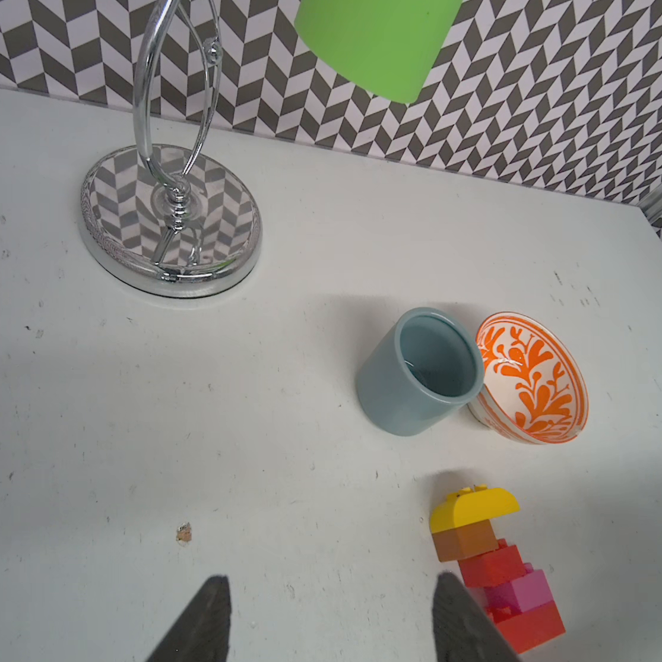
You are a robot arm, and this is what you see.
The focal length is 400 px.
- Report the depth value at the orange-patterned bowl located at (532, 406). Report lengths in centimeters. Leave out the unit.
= 37.6
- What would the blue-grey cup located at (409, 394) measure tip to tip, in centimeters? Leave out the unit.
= 9.8
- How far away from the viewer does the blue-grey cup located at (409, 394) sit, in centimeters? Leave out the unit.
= 28.2
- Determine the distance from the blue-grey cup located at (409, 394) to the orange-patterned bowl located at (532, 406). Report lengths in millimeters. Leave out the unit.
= 167
